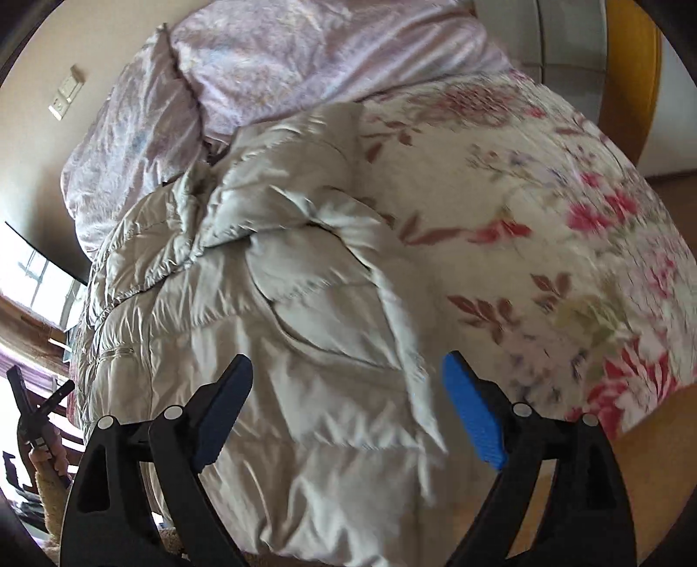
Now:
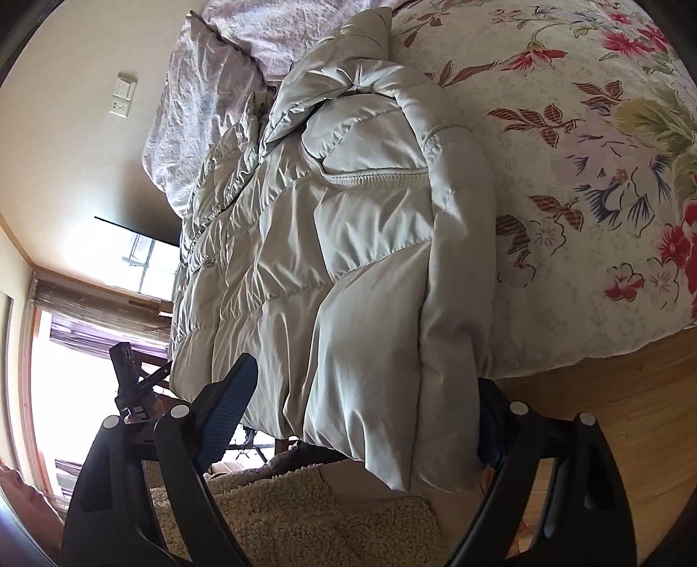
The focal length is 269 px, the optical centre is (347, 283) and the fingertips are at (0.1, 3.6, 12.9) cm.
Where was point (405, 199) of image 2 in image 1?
[391, 413]
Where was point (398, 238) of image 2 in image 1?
[383, 441]
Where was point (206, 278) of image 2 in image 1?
[126, 373]
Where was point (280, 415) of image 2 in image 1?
[257, 540]
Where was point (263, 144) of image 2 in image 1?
[199, 244]
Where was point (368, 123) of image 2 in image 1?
[340, 295]
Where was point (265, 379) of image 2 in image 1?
[233, 512]
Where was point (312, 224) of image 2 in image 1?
[269, 384]
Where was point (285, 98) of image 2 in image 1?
[236, 209]
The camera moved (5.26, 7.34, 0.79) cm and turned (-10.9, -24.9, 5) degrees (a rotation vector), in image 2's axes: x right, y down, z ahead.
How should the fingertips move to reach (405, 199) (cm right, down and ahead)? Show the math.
Same point in image 1: (391, 413)
Lens distortion: too large to triangulate
Depth: about 11.3 cm
Right of the camera: about 2.6 cm
Down from the camera: about -3.7 cm
From the fingertips = (right, down, depth) - fingertips = (2.6, -3.7, 11.3) - (0.1, 3.6, 12.9) = (2.5, -7.3, -1.6) cm
Between the fingers? no
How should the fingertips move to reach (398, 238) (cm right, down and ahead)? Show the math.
Same point in image 1: (383, 441)
Lens distortion: too large to triangulate
Depth: about 11.2 cm
Right of the camera = (x - centre x) * depth / focal length = (398 - 347) * 11.2 / 269 = 2.1 cm
Down from the camera = (y - centre y) * depth / focal length = (238 - 283) * 11.2 / 269 = -1.9 cm
From the fingertips = (right, down, depth) - fingertips = (2.1, -1.9, 11.2) - (0.1, 3.6, 12.9) = (2.0, -5.5, -1.7) cm
Between the fingers? no
